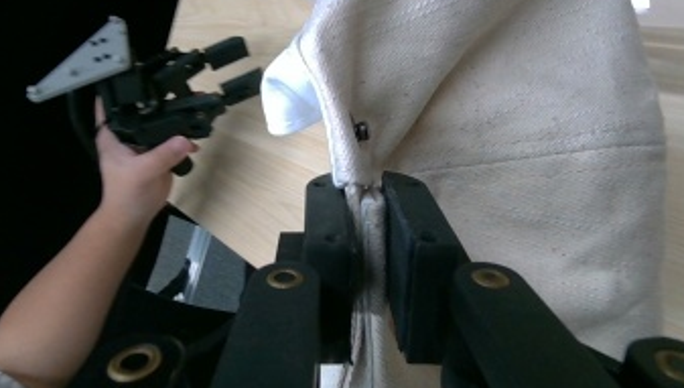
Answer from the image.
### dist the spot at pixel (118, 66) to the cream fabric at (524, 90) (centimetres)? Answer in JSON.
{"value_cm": 28.6}

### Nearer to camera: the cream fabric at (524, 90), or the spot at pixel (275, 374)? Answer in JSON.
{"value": "spot at pixel (275, 374)"}

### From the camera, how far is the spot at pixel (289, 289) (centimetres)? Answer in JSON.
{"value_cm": 7.0}

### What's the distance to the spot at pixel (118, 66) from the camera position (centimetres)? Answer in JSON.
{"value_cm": 31.8}

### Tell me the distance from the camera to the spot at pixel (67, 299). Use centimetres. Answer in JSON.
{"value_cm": 41.1}

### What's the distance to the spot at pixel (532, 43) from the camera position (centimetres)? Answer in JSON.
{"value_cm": 16.2}

